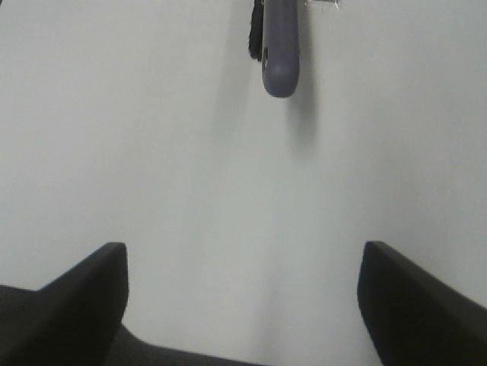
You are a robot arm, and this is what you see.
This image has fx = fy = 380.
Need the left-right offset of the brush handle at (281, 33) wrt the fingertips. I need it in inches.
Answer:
Probably 1.2 in right.
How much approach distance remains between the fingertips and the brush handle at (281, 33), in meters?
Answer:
Something like 0.184 m.
